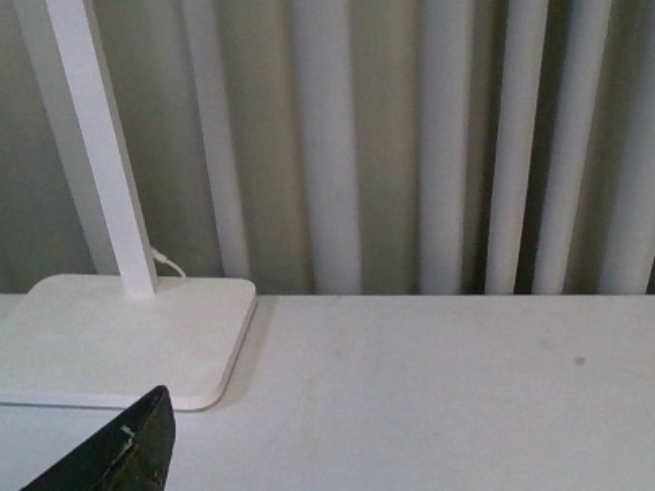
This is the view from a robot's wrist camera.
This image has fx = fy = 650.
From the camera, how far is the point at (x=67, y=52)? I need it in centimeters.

45.7 centimeters

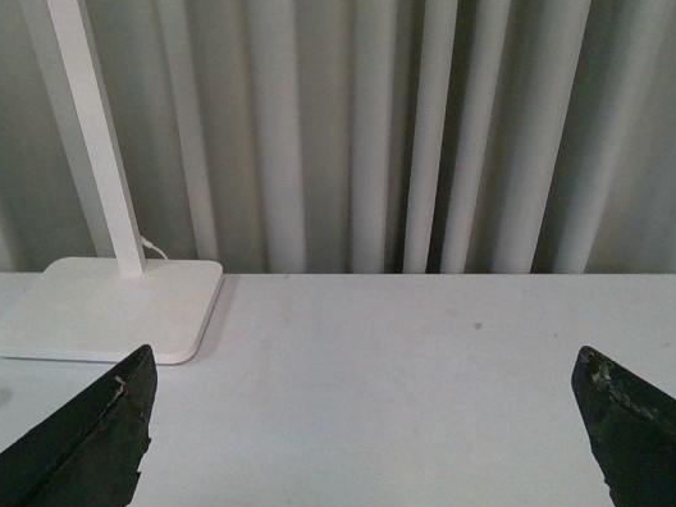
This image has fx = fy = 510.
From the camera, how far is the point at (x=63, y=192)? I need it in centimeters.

60.4 centimeters

